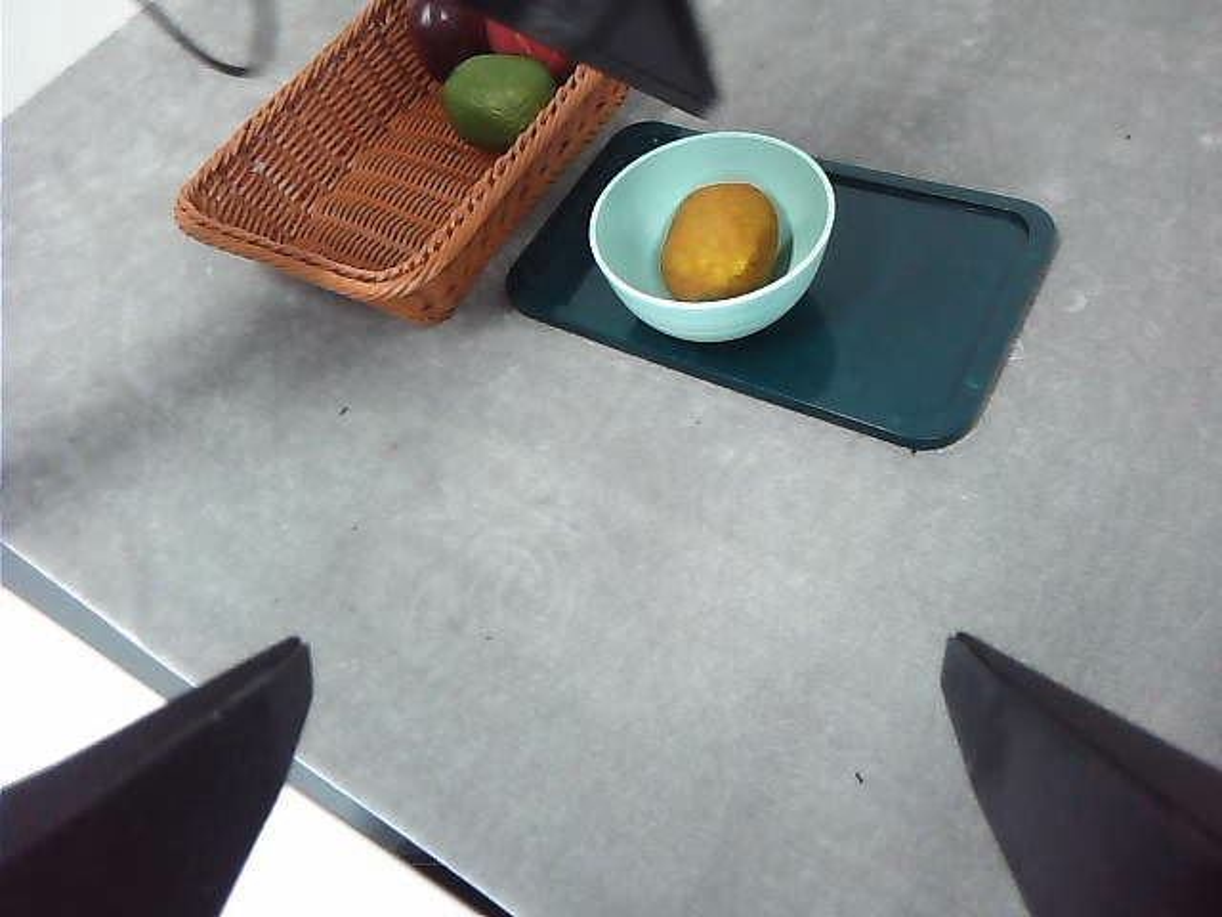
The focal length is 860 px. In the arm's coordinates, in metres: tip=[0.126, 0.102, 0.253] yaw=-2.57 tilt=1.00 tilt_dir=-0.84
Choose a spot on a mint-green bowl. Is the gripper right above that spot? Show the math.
Mint-green bowl: at (631, 220)
Going straight down, the gripper lands at: (781, 908)
Offset right in the image ~ -0.043 m
Offset up in the image ~ 0.313 m
Image right, in the arm's axes = (cos(yaw), sin(yaw)) = (cos(-2.57), sin(-2.57)) = (-0.841, -0.541)
Image up, in the arm's axes = (-sin(yaw), cos(yaw)) = (0.541, -0.841)
Move = offset right * image right + offset up * image up = -0.043 * (-0.841, -0.541) + 0.313 * (0.541, -0.841) = (0.205, -0.240) m
New position = tip + move = (0.126, 0.102) + (0.205, -0.240) = (0.331, -0.138) m
Length of the move = sqrt(0.205**2 + (-0.240)**2) = 0.316 m
Lined up (within 0.02 m)? 0.316 >= 0.02, so no
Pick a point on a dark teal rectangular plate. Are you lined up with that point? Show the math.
Dark teal rectangular plate: at (892, 348)
Going straight down, the gripper lands at: (781, 908)
Offset right in the image ~ 0.079 m
Offset up in the image ~ 0.244 m
Image right, in the arm's axes = (cos(yaw), sin(yaw)) = (cos(-2.57), sin(-2.57)) = (-0.841, -0.541)
Image up, in the arm's axes = (-sin(yaw), cos(yaw)) = (0.541, -0.841)
Move = offset right * image right + offset up * image up = 0.079 * (-0.841, -0.541) + 0.244 * (0.541, -0.841) = (0.066, -0.248) m
New position = tip + move = (0.126, 0.102) + (0.066, -0.248) = (0.192, -0.146) m
Length of the move = sqrt(0.066**2 + (-0.248)**2) = 0.257 m
Lined up (within 0.02 m)? 0.257 >= 0.02, so no
